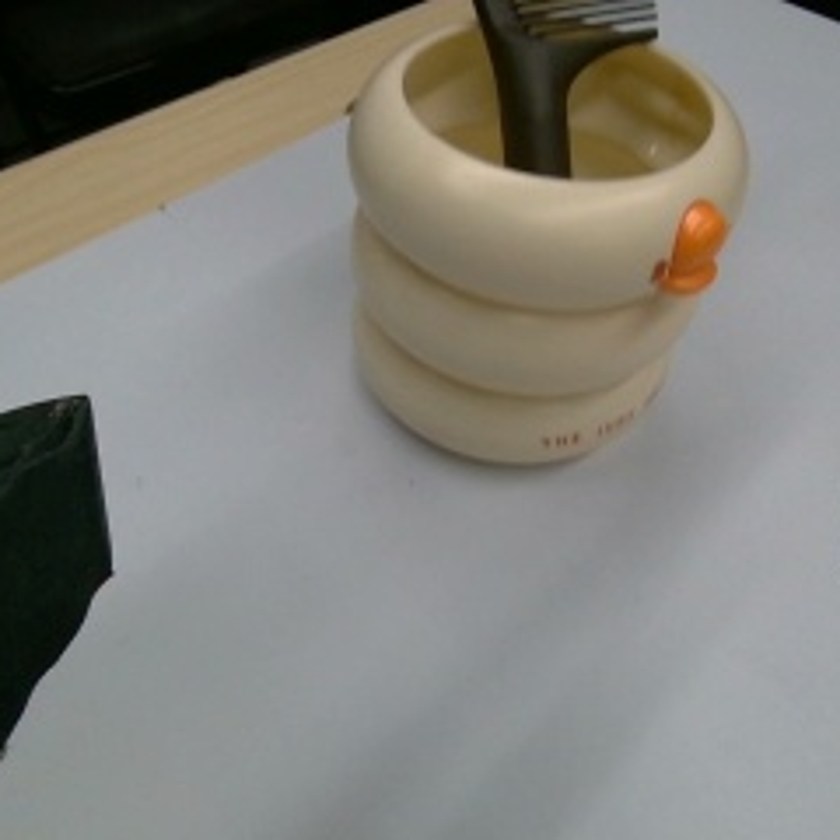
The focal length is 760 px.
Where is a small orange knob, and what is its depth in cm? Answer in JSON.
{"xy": [684, 274], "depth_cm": 17.3}
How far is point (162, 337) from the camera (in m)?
0.262
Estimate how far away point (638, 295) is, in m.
0.177
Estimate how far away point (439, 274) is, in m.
0.183
